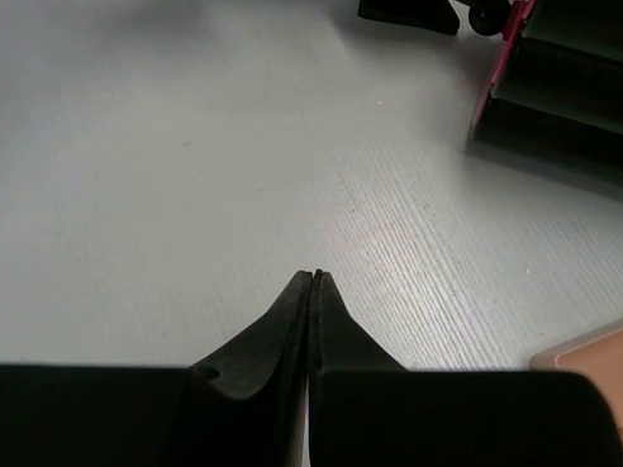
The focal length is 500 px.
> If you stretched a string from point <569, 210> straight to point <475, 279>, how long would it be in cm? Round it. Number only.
9
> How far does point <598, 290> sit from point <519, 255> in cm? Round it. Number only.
6
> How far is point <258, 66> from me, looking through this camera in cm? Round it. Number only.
40
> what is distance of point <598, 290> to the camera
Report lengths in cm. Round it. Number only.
33
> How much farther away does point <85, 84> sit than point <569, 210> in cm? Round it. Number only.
6
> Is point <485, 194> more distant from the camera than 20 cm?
Yes
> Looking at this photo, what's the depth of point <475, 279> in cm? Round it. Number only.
34
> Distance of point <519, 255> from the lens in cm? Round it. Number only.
34
